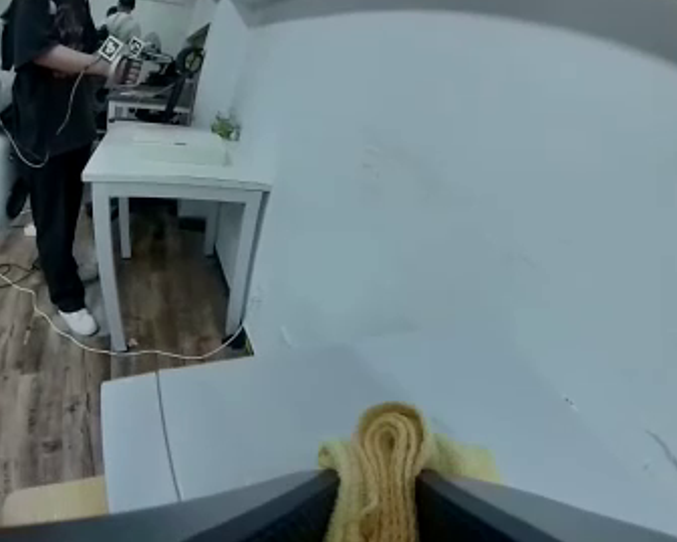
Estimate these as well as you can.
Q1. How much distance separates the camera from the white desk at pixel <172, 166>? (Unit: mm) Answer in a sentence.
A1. Along the camera's viewing axis, the white desk at pixel <172, 166> is 999 millimeters out.

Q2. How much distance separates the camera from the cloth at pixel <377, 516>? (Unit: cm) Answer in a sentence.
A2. Relative to the camera, the cloth at pixel <377, 516> sits at a depth of 8.0 centimeters.

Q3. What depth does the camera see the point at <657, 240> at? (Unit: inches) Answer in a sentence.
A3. The camera sees the point at <657, 240> at a depth of 8.7 inches.

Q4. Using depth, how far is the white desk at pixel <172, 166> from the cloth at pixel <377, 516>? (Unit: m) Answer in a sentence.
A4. The actual distance between the white desk at pixel <172, 166> and the cloth at pixel <377, 516> is close to 1.176 meters.

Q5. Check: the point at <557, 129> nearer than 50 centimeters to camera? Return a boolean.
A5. True

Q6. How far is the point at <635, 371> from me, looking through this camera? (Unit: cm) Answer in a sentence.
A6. Measured from the camera, the point at <635, 371> is 22.5 centimeters away.

